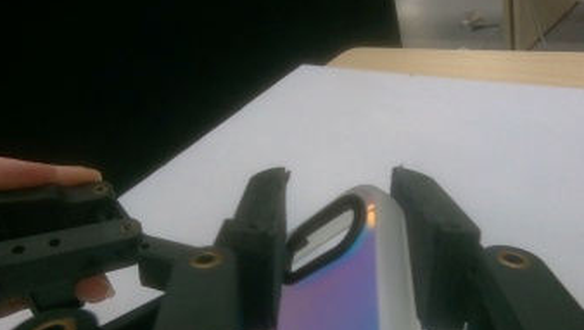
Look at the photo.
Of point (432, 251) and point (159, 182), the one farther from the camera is point (159, 182).
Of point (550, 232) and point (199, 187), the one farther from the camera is point (199, 187).
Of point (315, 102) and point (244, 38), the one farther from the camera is point (244, 38).
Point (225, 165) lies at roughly 414 mm from the camera.
